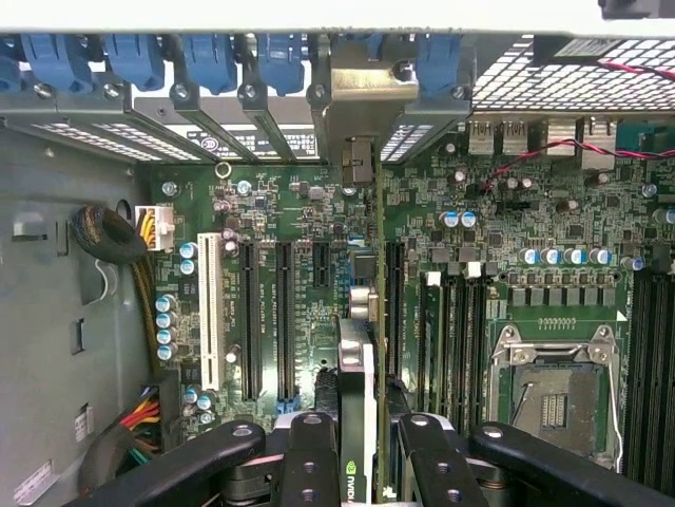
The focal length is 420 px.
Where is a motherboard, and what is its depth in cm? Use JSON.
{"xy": [509, 269], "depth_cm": 23.6}
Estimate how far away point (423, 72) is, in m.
0.111
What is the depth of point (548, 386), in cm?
24.0
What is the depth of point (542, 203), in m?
0.233
